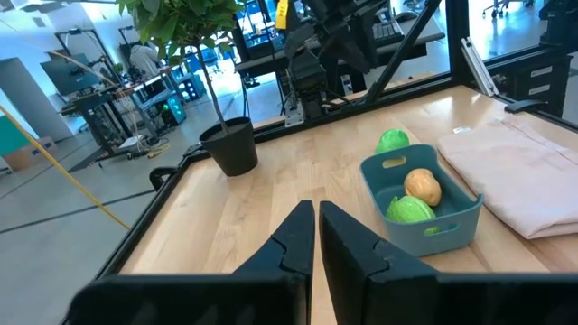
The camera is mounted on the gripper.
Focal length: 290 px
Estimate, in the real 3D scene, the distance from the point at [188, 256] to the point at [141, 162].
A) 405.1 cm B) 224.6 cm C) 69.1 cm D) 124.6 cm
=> A)
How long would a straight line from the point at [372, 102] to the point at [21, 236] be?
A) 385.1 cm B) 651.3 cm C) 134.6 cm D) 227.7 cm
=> A)
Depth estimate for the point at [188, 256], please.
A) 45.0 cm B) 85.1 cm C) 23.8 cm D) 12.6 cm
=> A)
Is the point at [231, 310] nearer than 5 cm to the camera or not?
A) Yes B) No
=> A)
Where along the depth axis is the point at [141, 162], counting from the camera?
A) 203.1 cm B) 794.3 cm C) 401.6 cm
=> C)
